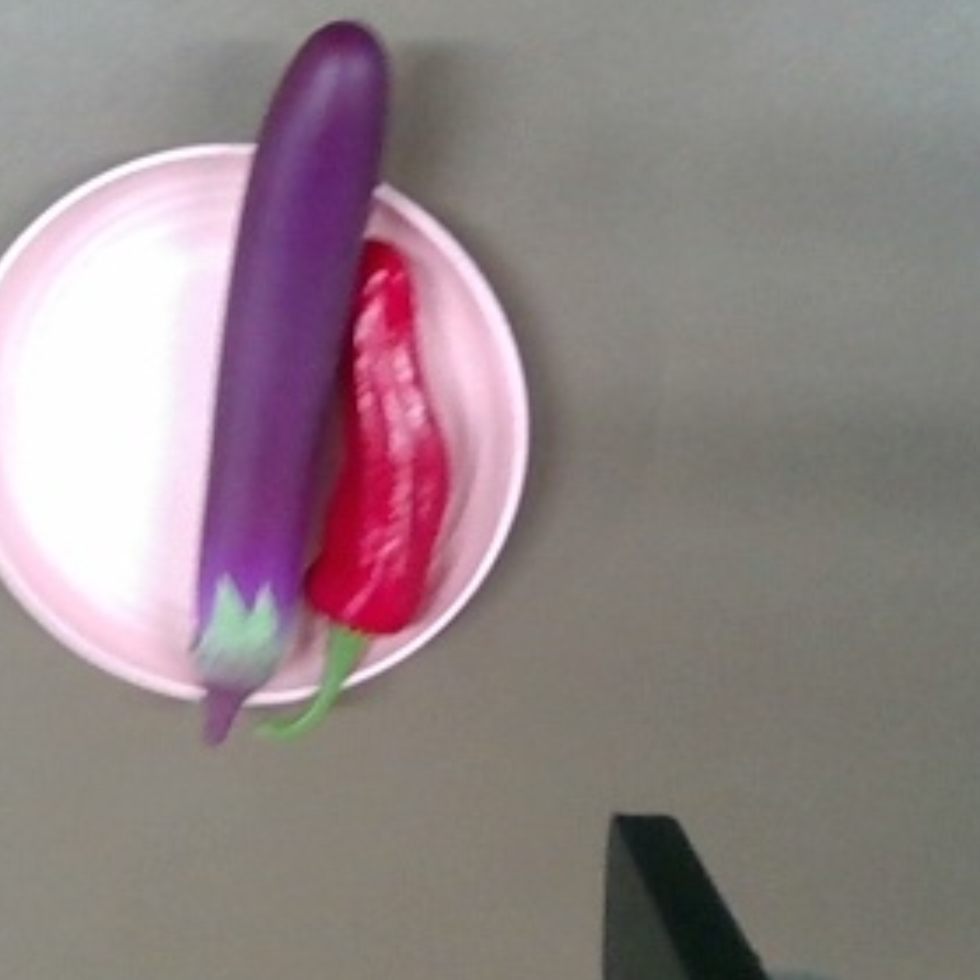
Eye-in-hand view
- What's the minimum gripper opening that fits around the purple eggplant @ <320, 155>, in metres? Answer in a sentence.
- Measured across, the purple eggplant @ <320, 155> comes to 0.038 metres.
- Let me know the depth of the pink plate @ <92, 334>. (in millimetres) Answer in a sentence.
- From where the picture was taken, the pink plate @ <92, 334> is about 479 millimetres away.
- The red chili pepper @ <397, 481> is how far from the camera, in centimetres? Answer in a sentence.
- Seen from the camera, the red chili pepper @ <397, 481> lies at a depth of 44.8 centimetres.
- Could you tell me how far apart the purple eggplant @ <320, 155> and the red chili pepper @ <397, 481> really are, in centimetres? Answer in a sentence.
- Measured in 3D, the distance from the purple eggplant @ <320, 155> to the red chili pepper @ <397, 481> is 11.5 centimetres.
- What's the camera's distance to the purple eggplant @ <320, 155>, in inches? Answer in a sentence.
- The purple eggplant @ <320, 155> is at a depth of 15.4 inches.
